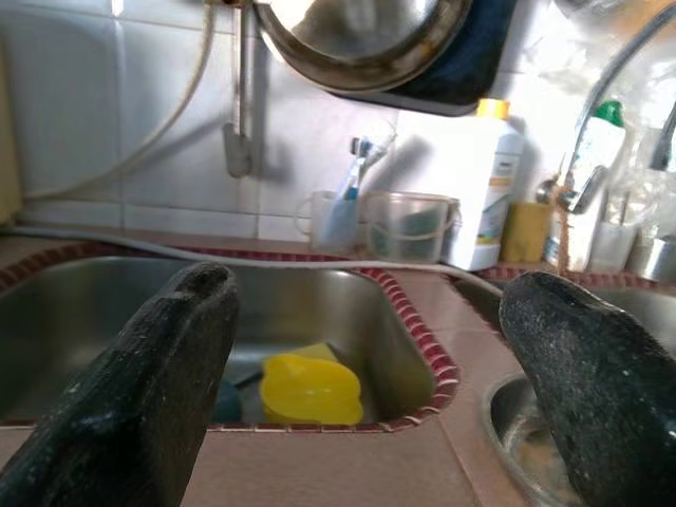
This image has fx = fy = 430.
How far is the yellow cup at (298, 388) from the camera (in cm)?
46.5
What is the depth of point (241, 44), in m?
0.534
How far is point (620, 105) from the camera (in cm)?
59.2
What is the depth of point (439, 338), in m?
0.385
